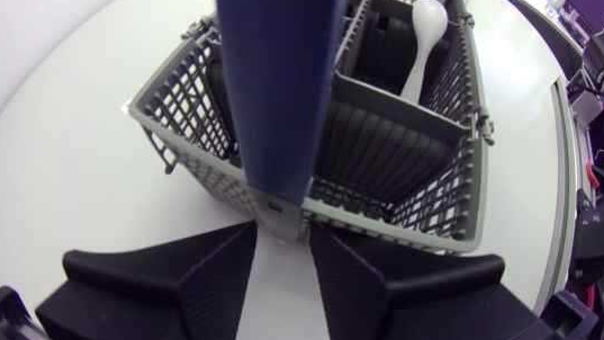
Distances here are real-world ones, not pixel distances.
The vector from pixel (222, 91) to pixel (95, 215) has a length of 17 cm.
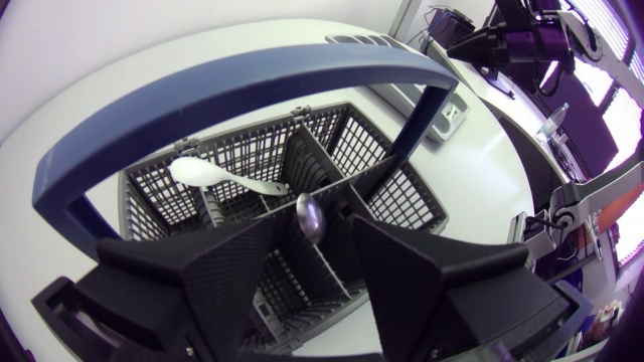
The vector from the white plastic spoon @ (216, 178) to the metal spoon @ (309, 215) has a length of 8 cm.
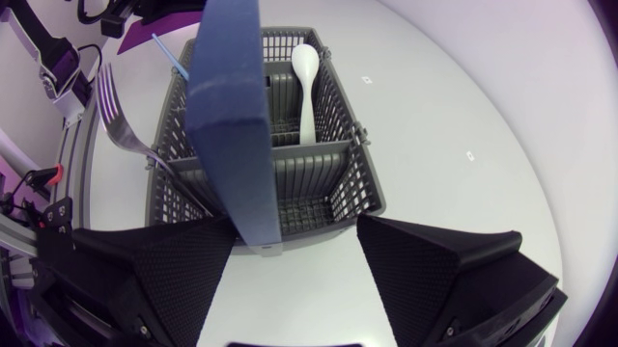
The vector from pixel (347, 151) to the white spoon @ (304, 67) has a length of 9 cm.
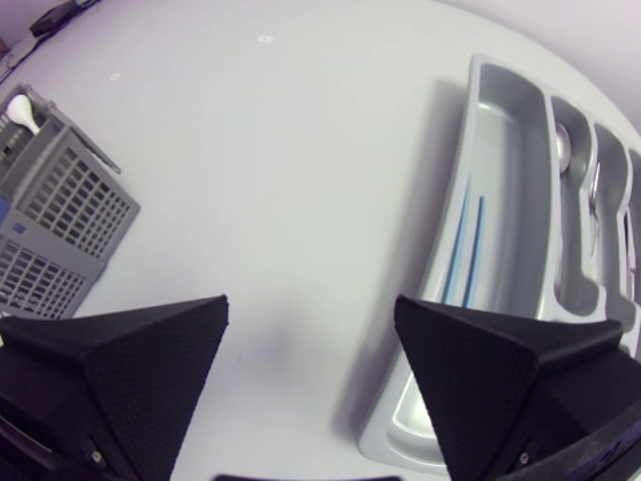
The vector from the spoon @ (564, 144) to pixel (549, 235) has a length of 15 cm.
